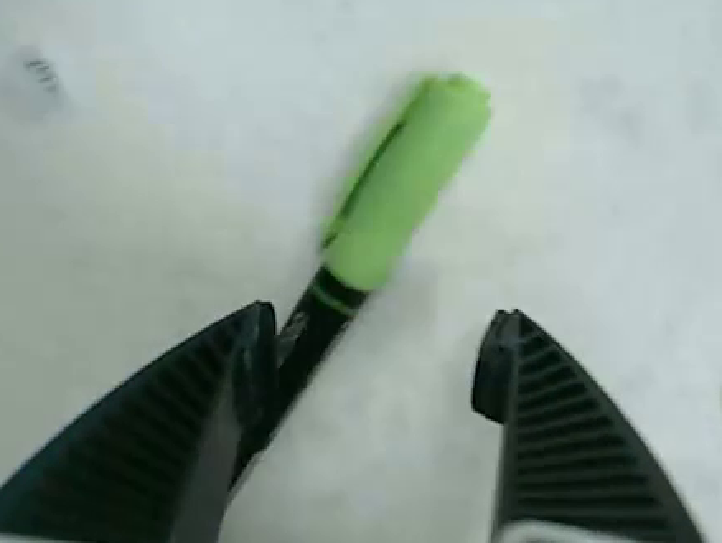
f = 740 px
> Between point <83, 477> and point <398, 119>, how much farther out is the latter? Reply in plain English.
The depth offset of point <398, 119> relative to point <83, 477> is 6.3 cm.
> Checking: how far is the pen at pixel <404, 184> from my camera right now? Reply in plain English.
Judging by eye, the pen at pixel <404, 184> is 15.0 cm from the camera.
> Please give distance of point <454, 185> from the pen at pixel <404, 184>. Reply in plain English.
Between point <454, 185> and the pen at pixel <404, 184>, the distance is 1.2 cm.
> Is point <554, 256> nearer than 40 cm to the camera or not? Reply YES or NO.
YES.
